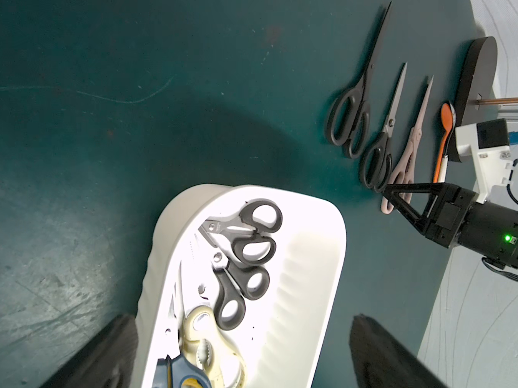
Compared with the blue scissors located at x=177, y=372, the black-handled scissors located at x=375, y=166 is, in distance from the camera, farther.
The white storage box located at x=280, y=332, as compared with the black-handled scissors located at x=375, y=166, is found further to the left in the image.
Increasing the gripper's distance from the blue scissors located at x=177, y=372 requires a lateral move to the right.
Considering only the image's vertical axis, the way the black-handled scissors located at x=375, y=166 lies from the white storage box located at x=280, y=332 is up.
